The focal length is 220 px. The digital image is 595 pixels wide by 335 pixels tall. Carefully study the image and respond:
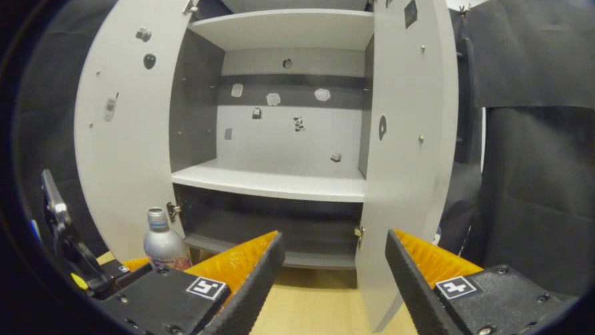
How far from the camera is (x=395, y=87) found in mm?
235

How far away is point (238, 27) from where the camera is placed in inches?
17.23

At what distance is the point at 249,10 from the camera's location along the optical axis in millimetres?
548

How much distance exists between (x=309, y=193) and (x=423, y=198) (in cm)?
28.8

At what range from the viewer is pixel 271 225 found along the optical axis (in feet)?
2.199

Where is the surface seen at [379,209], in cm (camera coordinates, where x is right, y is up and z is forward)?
(12.1, -7.5, 29.7)

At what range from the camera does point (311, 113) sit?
63.3cm

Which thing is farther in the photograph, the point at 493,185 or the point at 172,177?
the point at 493,185

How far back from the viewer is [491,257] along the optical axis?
0.555 m

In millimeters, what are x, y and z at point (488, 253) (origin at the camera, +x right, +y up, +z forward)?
(814, -474, 580)

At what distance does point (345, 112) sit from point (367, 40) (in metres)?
0.260

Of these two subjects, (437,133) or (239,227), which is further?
(239,227)

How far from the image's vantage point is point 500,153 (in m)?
0.579

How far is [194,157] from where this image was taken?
582 millimetres

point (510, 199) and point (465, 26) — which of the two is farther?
point (465, 26)

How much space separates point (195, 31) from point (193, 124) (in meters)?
0.311

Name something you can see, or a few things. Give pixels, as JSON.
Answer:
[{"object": "bottle", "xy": [163, 247]}, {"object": "light wooden table", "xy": [317, 332]}]

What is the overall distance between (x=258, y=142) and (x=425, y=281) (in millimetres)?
655
